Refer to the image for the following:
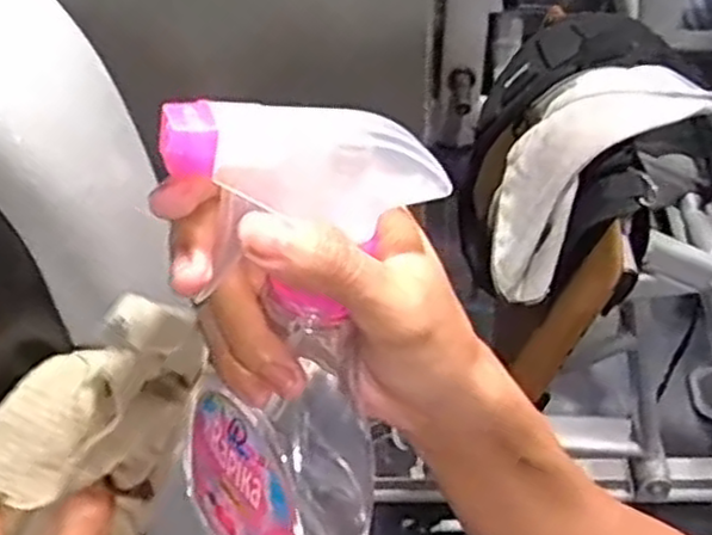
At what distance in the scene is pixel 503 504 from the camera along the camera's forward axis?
33.6cm

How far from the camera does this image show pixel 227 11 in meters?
1.795

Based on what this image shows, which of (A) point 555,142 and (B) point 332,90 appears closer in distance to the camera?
(A) point 555,142

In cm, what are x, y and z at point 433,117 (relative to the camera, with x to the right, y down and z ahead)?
(20.2, -39.0, 216.2)

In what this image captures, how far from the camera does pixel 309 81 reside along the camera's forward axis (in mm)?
1982

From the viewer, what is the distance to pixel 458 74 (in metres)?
2.143

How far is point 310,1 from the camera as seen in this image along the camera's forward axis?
1.810 meters

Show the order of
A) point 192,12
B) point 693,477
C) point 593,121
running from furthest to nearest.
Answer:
1. point 192,12
2. point 693,477
3. point 593,121

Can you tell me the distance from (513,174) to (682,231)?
1.288 ft

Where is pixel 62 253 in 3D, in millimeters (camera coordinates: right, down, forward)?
(-96, -5, 276)

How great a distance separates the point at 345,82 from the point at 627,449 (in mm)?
1064

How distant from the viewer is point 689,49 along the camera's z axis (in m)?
2.633

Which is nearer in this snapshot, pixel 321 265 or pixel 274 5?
pixel 321 265

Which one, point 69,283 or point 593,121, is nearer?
point 69,283

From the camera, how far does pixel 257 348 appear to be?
260 millimetres

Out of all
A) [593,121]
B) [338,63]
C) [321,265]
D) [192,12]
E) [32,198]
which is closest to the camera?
[321,265]

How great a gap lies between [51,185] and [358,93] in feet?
6.058

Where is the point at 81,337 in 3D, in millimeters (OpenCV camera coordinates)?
(-98, 25, 301)

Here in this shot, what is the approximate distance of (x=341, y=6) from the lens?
6.013ft

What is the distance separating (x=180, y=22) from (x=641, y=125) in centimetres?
117.4

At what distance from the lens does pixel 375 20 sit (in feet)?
6.212

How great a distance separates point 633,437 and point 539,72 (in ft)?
2.557

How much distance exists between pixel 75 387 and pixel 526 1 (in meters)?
2.388
